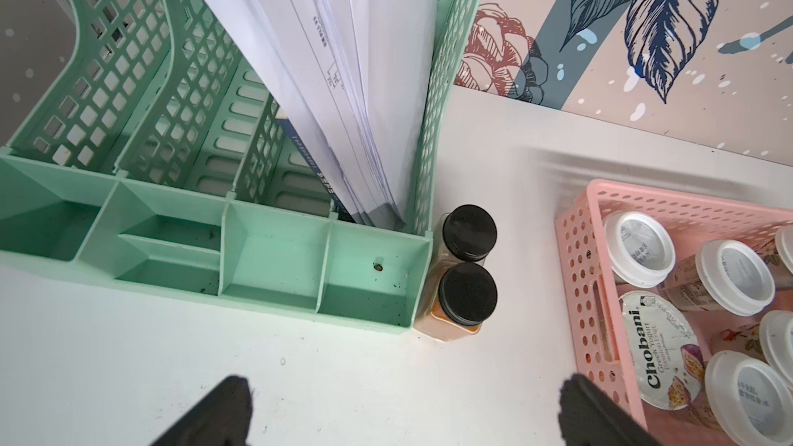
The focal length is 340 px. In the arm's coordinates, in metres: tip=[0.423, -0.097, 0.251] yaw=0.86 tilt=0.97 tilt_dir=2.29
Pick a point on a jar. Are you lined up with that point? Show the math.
Jar: at (460, 298)
Going straight down, the gripper lands at: (352, 386)
Offset right in the picture ≈ 0.067 m
Offset up in the picture ≈ 0.054 m
Picture right, in the arm's axes = (cos(yaw), sin(yaw)) = (cos(0.86), sin(0.86)) = (0.652, 0.758)
Picture up, in the arm's axes = (-sin(yaw), cos(yaw)) = (-0.758, 0.652)
Move = offset right × picture right + offset up × picture up = 0.067 × (0.652, 0.758) + 0.054 × (-0.758, 0.652) = (0.003, 0.086) m
Goal = tip + move = (0.423, -0.097) + (0.003, 0.086) = (0.426, -0.011) m
Length of the move = √(0.003² + 0.086²) = 0.086 m
Lined up (within 0.02 m)? 0.086 ≥ 0.02, so no
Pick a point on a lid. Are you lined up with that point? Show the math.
Lid: at (663, 344)
Going straight down, the gripper lands at: (352, 386)
Offset right in the picture ≈ 0.282 m
Offset up in the picture ≈ 0.032 m
Picture right, in the arm's axes = (cos(yaw), sin(yaw)) = (cos(0.86), sin(0.86)) = (0.652, 0.758)
Picture up, in the arm's axes = (-sin(yaw), cos(yaw)) = (-0.758, 0.652)
Move = offset right × picture right + offset up × picture up = 0.282 × (0.652, 0.758) + 0.032 × (-0.758, 0.652) = (0.160, 0.235) m
Goal = tip + move = (0.423, -0.097) + (0.160, 0.235) = (0.583, 0.138) m
Length of the move = √(0.160² + 0.235²) = 0.284 m
Lined up (within 0.02 m)? 0.284 ≥ 0.02, so no
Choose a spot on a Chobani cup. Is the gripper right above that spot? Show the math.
Chobani cup: at (790, 342)
Going straight down, the gripper lands at: (352, 386)
Offset right in the picture ≈ 0.391 m
Offset up in the picture ≈ 0.033 m
Picture right, in the arm's axes = (cos(yaw), sin(yaw)) = (cos(0.86), sin(0.86)) = (0.652, 0.758)
Picture up, in the arm's axes = (-sin(yaw), cos(yaw)) = (-0.758, 0.652)
Move = offset right × picture right + offset up × picture up = 0.391 × (0.652, 0.758) + 0.033 × (-0.758, 0.652) = (0.230, 0.318) m
Goal = tip + move = (0.423, -0.097) + (0.230, 0.318) = (0.653, 0.221) m
Length of the move = √(0.230² + 0.318²) = 0.392 m
Lined up (within 0.02 m)? 0.392 ≥ 0.02, so no
